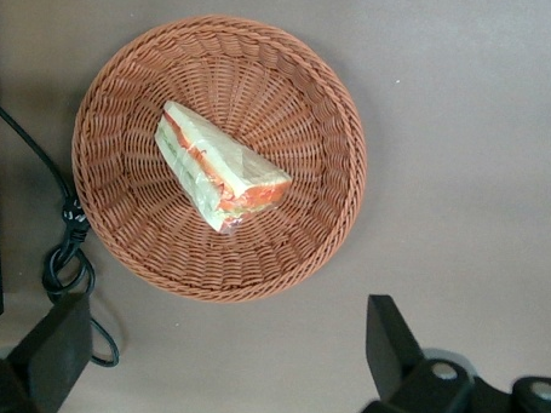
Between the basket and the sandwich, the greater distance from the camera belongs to the basket.
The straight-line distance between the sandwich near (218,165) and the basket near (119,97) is 14.2 cm.
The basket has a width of 28.9 cm.
